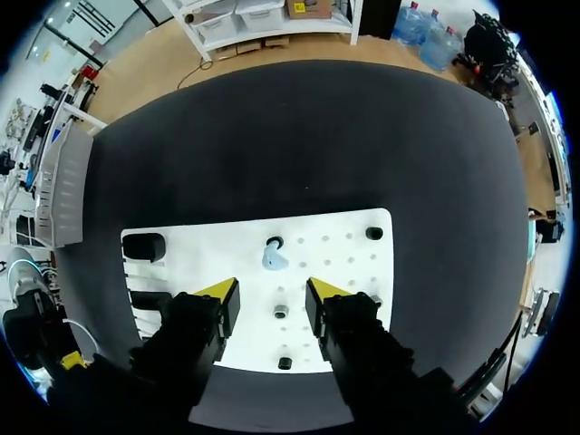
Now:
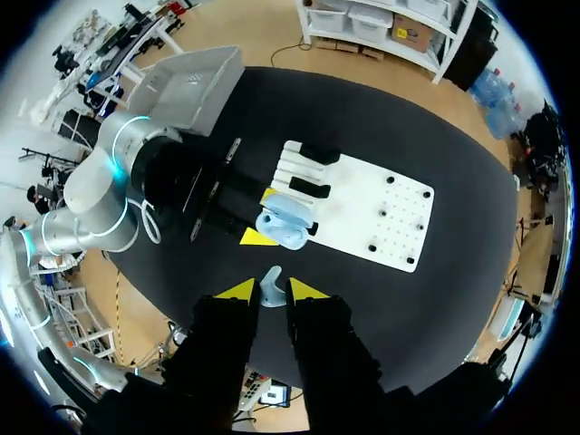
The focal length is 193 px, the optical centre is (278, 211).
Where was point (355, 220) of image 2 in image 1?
[240, 331]
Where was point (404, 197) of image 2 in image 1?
[322, 260]
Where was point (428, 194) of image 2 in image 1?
[376, 230]
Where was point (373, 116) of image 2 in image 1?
[223, 121]
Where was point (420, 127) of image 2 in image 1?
[322, 92]
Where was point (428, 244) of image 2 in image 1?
[401, 311]
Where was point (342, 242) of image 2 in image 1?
[236, 361]
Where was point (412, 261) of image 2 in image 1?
hidden
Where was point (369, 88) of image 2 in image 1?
[214, 79]
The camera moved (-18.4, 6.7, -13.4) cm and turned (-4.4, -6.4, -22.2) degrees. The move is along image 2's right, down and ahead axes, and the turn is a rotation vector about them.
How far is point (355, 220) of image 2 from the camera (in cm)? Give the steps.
Match in image 1: (240, 331)
Lens distortion: too large to triangulate
Depth ≈ 29.9 cm
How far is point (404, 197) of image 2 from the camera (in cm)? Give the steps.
Match in image 1: (322, 260)
Lens distortion: too large to triangulate
Depth ≈ 28.2 cm
